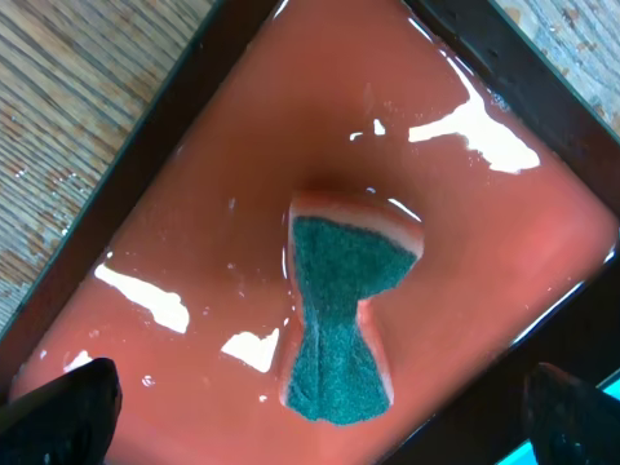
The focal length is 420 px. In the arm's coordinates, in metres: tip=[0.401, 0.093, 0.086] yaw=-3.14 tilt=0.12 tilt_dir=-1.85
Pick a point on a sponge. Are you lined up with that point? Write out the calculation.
Sponge: pixel (341, 309)
Spot straight below the gripper: (315, 270)
Error right in the picture ≈ 0.010 m
Error up in the picture ≈ -0.016 m
Picture right, in the arm's axes = (cos(yaw), sin(yaw)) = (cos(-3.14), sin(-3.14)) = (-1.000, -0.002)
Picture up, in the arm's axes = (-sin(yaw), cos(yaw)) = (0.002, -1.000)
Move = error right · picture right + error up · picture up = 0.010 · (-1.000, -0.002) + (-0.016) · (0.002, -1.000) = (-0.010, 0.016) m
Goal = tip + move = (0.401, 0.093) + (-0.010, 0.016) = (0.391, 0.109) m
Length of the move = √((-0.010)² + 0.016²) = 0.019 m
Lined up (within 0.02 m)? 0.019 < 0.02, so yes
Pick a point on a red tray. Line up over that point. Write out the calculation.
Red tray: pixel (206, 194)
Spot straight below the gripper: (315, 270)
Error right in the picture ≈ -0.043 m
Error up in the picture ≈ 0.022 m
Picture right, in the arm's axes = (cos(yaw), sin(yaw)) = (cos(-3.14), sin(-3.14)) = (-1.000, -0.002)
Picture up, in the arm's axes = (-sin(yaw), cos(yaw)) = (0.002, -1.000)
Move = error right · picture right + error up · picture up = -0.043 · (-1.000, -0.002) + 0.022 · (0.002, -1.000) = (0.043, -0.022) m
Goal = tip + move = (0.401, 0.093) + (0.043, -0.022) = (0.444, 0.071) m
Length of the move = √(0.043² + (-0.022)²) = 0.048 m
Lined up to begin with (within 0.02 m)? 0.048 ≥ 0.02, so no
